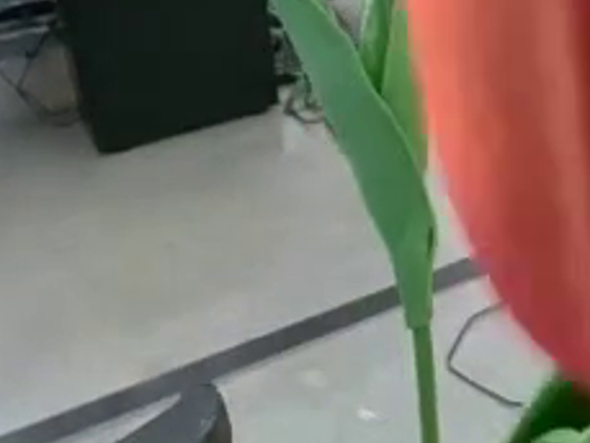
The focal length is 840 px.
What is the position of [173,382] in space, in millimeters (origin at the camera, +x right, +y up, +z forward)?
(-249, -335, 1727)

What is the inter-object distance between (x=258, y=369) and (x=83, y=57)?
118.0 cm

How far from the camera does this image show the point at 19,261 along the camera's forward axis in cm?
218.1

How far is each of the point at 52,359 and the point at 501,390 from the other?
3.162 ft

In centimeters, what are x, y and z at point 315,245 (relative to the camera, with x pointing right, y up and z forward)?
(5.4, -6.3, 208.8)

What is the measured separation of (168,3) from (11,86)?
39.20 inches

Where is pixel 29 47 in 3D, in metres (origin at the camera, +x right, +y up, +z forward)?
(-0.879, 0.574, 2.858)

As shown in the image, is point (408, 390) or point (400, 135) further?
point (408, 390)

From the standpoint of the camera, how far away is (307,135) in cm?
259.9

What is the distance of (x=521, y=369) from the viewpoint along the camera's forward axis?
1.668 m

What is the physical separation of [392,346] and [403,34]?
1.601 metres

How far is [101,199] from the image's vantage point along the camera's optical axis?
240.8 centimetres

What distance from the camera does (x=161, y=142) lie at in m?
2.666

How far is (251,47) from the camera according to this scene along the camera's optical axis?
2610mm

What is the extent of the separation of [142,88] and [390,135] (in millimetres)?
2436

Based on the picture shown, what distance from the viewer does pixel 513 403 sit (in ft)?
5.221

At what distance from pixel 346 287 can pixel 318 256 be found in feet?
0.481

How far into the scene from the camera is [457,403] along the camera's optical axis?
1601 mm

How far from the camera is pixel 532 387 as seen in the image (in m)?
1.628
